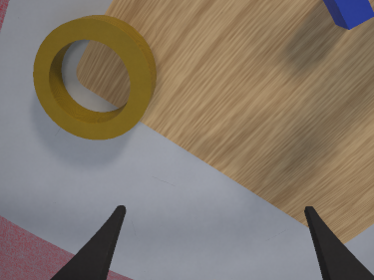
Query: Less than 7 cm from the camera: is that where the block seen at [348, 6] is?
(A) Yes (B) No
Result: B
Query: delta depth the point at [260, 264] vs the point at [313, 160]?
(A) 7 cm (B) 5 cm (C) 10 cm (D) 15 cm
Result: C
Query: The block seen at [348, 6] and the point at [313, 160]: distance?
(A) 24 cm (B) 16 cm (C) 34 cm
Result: B
